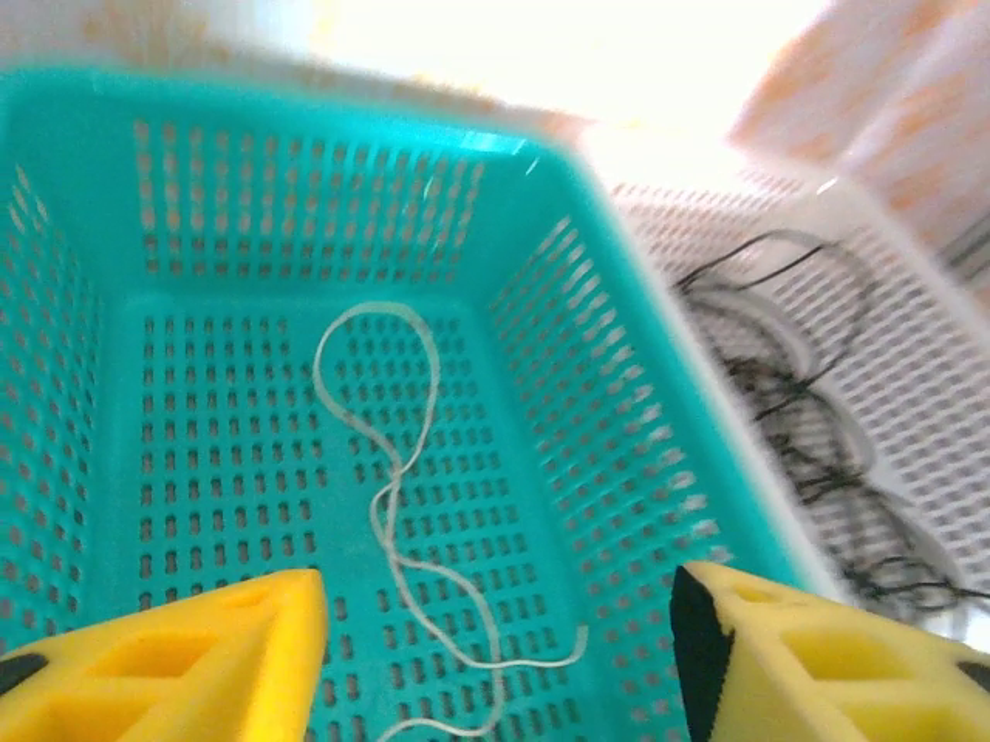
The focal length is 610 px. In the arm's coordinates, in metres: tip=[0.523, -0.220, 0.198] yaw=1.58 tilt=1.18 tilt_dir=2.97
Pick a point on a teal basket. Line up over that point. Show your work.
Teal basket: pixel (588, 309)
Where the gripper would land: below the image
Gap right in the image: about 0.087 m
Gap up in the image: about 0.181 m
Image right, in the arm's axes = (cos(yaw), sin(yaw)) = (cos(1.58), sin(1.58)) = (-0.009, 1.000)
Image up, in the arm's axes = (-sin(yaw), cos(yaw)) = (-1.000, -0.009)
Move = gap right * image right + gap up * image up = 0.087 * (-0.009, 1.000) + 0.181 * (-1.000, -0.009) = (-0.182, 0.085) m
Goal = tip + move = (0.523, -0.220) + (-0.182, 0.085) = (0.341, -0.135) m
Distance to move = sqrt((-0.182)^2 + 0.085^2) = 0.201 m
Already lined up (within 0.02 m)? 0.201 >= 0.02, so no
